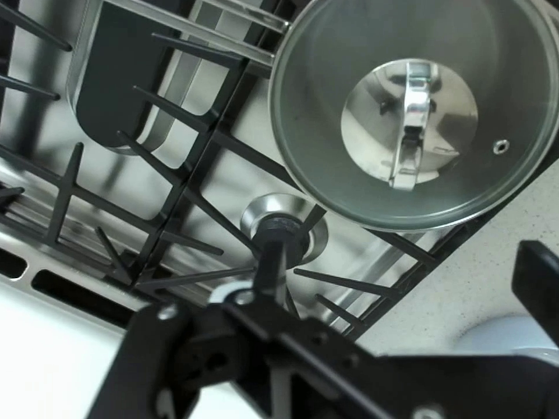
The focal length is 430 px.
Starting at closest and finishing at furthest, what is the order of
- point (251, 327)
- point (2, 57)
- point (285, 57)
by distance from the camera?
1. point (251, 327)
2. point (285, 57)
3. point (2, 57)

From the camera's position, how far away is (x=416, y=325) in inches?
22.15

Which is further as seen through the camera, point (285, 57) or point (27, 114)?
point (27, 114)

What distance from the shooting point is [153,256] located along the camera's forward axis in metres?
0.55

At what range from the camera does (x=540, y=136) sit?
24.8 centimetres

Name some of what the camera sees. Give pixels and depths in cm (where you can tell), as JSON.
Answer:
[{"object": "looped metal handle", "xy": [416, 105], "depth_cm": 25.6}, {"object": "glass lid", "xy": [314, 128]}]

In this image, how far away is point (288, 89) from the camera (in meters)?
0.26

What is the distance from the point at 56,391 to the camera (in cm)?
58.3

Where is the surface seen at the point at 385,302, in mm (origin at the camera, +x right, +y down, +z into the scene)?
(130, 115, 514)

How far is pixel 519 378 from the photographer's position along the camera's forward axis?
8.4cm

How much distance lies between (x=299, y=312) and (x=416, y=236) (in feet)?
0.67

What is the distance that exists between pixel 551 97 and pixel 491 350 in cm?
37.8

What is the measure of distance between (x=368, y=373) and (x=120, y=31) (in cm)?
42.8

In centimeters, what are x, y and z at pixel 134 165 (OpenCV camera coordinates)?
(-16.8, -5.1, 51.5)

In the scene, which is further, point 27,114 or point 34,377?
point 34,377

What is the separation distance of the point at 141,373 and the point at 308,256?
454 millimetres

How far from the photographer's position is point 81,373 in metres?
0.58

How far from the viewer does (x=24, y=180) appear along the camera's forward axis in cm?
54.9
